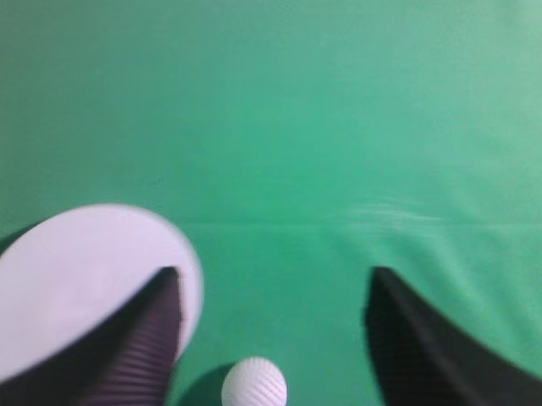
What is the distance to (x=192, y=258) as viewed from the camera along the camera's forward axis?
0.932 ft

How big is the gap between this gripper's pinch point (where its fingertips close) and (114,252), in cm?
17.6

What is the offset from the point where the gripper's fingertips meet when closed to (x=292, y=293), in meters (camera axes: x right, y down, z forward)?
(0.013, 0.046, 0.184)

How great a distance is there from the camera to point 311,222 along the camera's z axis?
0.308 meters

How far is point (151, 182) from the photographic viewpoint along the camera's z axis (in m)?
0.277

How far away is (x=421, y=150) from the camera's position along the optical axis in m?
0.334

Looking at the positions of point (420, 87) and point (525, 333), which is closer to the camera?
point (420, 87)

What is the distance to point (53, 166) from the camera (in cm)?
26.0

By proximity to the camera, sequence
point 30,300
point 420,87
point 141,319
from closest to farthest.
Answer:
point 141,319
point 30,300
point 420,87

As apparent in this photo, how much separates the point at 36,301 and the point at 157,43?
177 millimetres

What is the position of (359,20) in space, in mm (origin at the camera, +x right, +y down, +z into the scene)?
(67, -127, 317)

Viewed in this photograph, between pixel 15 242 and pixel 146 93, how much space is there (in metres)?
0.119

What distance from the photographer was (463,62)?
1.126 ft

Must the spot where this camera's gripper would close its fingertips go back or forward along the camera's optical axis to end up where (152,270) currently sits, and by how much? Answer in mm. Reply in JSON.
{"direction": "forward", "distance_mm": 152}

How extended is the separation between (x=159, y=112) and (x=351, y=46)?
151 millimetres

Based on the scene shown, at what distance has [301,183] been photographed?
0.306 meters

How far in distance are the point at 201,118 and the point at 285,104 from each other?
0.205 feet

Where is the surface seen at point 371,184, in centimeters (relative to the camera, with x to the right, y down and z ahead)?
(7.7, -0.3, 32.2)

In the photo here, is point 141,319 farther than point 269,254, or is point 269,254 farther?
point 269,254

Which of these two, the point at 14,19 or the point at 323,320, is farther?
the point at 323,320

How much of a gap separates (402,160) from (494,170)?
0.290 feet

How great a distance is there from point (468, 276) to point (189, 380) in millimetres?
235

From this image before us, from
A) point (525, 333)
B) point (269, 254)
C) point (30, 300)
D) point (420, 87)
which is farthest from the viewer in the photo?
point (525, 333)

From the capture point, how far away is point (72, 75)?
0.862 feet

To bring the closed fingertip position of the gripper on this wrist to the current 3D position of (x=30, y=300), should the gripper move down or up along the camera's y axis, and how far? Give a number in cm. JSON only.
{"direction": "down", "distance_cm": 3.5}

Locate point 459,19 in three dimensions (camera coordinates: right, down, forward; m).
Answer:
(0.153, -0.138, 0.341)

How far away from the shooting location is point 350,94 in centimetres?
31.6
